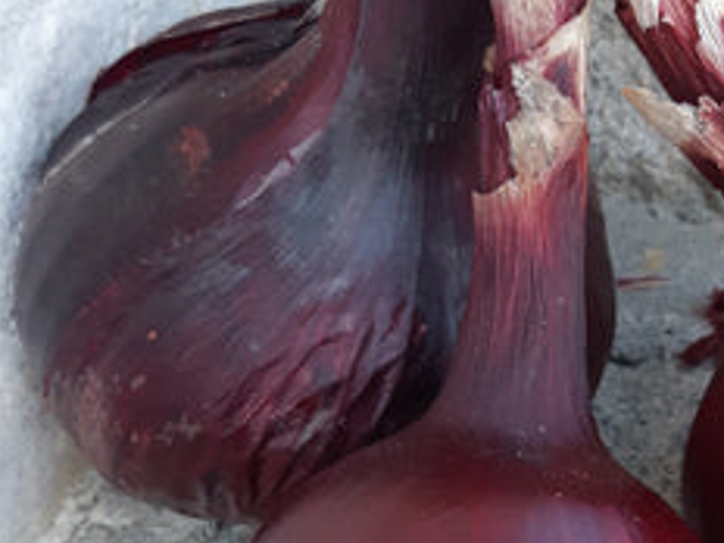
Let me know the depth of the onion neck at pixel (528, 294). Measure in centimeters.
~38.0 cm
What's the range from the camera to pixel (550, 57) in centimeters?
~38.3 cm
what is distance of pixel (507, 291) to the camera
Measure in centimeters.
~38.0 cm
Can you tell how far pixel (148, 326) is from the camera in centimeters?
~41.2 cm
